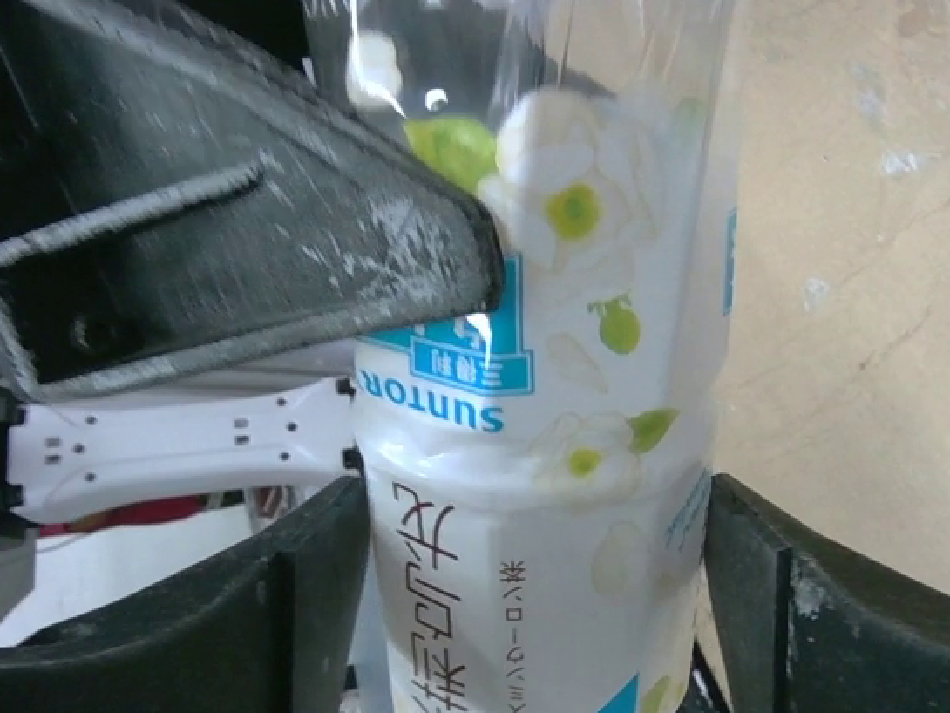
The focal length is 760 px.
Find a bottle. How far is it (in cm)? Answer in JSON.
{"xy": [546, 82], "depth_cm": 8.0}
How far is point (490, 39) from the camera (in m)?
0.080
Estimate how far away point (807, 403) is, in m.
0.377
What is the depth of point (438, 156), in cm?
8.7
